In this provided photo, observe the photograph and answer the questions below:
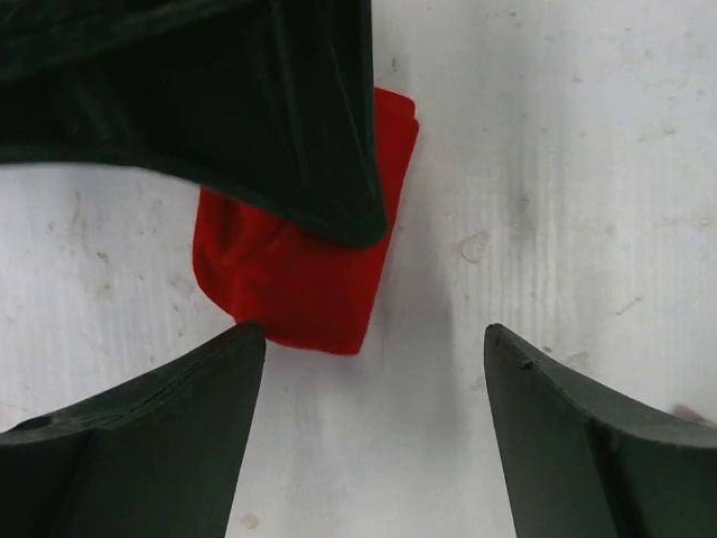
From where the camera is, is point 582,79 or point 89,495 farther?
point 582,79

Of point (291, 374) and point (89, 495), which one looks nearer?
point (89, 495)

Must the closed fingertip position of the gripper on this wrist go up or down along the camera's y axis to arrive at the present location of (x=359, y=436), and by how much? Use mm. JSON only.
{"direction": "down", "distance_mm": 48}

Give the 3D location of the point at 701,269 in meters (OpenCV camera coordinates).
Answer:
(0.130, 0.000, 0.175)

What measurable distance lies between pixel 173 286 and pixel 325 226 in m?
0.084

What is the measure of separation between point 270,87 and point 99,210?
11.2 centimetres

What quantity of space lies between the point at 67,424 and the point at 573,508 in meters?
0.079

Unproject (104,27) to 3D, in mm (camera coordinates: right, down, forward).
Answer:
(-41, -39, 81)

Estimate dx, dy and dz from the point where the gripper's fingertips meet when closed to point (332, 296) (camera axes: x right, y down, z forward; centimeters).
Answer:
(-1.2, -1.0, 0.4)

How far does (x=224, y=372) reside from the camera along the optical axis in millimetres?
117

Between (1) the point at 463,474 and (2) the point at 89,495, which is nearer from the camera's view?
(2) the point at 89,495

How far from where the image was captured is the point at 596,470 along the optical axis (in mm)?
65

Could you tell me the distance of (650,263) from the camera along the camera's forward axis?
176 millimetres

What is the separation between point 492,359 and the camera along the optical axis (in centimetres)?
13.3

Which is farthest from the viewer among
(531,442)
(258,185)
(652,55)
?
(652,55)

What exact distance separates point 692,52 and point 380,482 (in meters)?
0.201

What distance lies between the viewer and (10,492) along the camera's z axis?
0.056 meters

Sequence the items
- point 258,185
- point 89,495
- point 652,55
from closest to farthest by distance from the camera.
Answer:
point 89,495, point 258,185, point 652,55

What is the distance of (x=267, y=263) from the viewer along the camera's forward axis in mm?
152

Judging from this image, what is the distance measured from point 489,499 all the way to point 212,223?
15.0 centimetres

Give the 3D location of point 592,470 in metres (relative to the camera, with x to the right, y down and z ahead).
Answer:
(0.033, 0.029, 0.066)

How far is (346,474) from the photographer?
19.4 cm

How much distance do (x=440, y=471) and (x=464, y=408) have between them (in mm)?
28

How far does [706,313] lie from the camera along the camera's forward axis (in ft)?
0.577

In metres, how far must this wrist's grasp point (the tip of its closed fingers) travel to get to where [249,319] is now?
0.039

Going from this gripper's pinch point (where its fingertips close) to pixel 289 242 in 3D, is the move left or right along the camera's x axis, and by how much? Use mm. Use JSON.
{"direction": "left", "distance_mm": 25}

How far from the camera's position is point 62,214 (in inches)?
7.58
